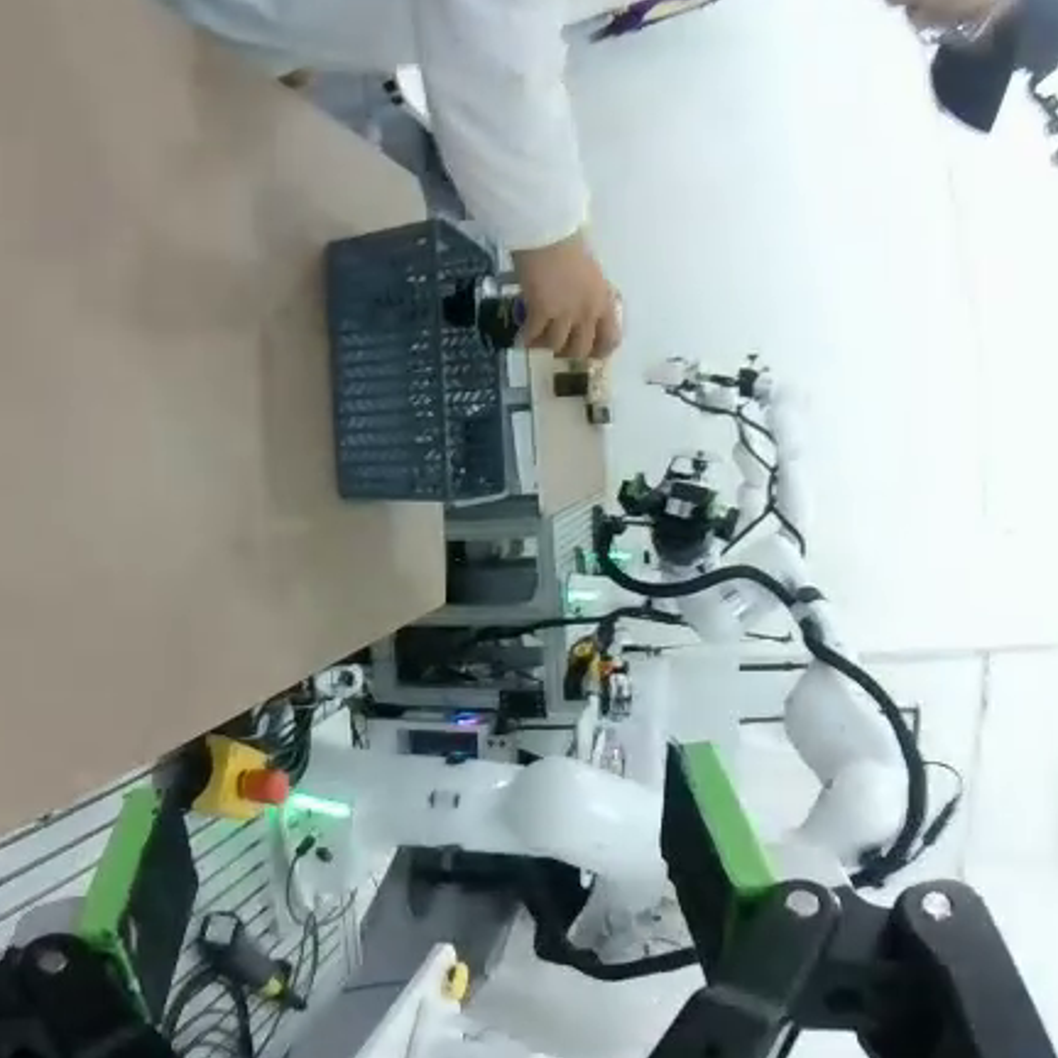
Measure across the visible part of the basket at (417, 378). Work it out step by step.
Physical span ~ 28.3 cm
Opposite edges: (409, 227), (424, 501)
Span in the image = sqrt((424 - 409)**2 + (501 - 227)**2) = 274 px
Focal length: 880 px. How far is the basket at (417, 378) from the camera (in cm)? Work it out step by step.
Depth = focal length * physical span / span in the image = 880 * 28.3 / 274 = 90.9 cm
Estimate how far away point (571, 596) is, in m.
2.71
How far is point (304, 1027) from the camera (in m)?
1.07
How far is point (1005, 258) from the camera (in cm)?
341.6
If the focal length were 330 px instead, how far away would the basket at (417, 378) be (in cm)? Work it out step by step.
Depth = focal length * physical span / span in the image = 330 * 28.3 / 274 = 34.1 cm
